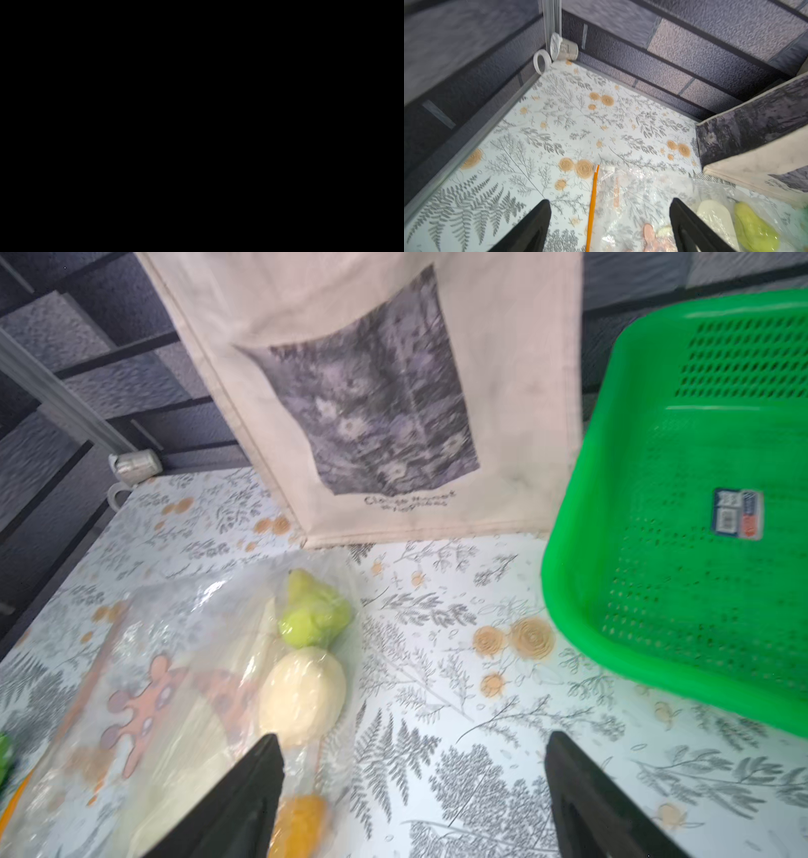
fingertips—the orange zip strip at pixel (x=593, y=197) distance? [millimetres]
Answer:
approx 218 mm
